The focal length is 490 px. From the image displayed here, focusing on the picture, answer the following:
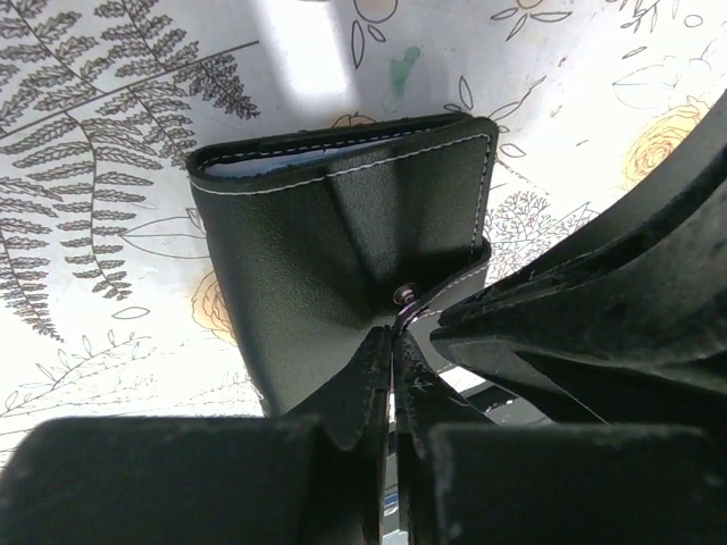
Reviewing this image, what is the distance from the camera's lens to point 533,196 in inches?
6.36

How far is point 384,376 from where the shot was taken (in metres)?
0.104

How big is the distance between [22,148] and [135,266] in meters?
0.038

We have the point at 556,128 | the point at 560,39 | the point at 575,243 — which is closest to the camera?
the point at 575,243

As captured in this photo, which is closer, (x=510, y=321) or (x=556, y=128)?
(x=510, y=321)

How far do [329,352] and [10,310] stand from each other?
0.084 meters

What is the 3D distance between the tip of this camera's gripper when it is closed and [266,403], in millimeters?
47

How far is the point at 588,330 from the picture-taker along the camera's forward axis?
0.071 m

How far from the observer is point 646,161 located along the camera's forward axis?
167mm

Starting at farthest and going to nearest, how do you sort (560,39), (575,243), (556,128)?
(556,128), (560,39), (575,243)

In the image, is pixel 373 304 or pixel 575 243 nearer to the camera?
pixel 575 243

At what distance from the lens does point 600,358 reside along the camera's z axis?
0.219 ft

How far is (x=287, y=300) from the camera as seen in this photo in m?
0.129

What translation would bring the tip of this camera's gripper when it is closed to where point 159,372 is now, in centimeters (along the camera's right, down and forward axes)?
(-7.4, 1.3, 1.4)

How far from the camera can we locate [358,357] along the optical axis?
116 mm

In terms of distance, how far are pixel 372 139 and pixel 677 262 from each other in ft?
0.272

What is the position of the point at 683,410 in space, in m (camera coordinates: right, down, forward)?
(0.057, 0.025, 0.083)

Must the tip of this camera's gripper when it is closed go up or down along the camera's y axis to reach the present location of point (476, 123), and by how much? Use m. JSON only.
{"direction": "up", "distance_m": 0.059}

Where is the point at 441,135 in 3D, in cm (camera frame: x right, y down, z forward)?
(1.9, -3.4, 12.0)

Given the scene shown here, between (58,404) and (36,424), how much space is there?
0.011 m

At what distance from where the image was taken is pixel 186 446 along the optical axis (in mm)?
33

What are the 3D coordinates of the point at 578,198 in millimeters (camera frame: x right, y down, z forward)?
(77, -27, 169)

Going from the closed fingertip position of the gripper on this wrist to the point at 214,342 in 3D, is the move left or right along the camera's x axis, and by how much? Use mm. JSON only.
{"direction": "left", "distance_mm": 56}

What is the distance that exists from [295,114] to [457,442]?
0.329 feet

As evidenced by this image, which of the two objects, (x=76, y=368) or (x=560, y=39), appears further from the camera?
(x=76, y=368)

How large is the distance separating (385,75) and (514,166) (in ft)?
0.180

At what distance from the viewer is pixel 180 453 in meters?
0.033
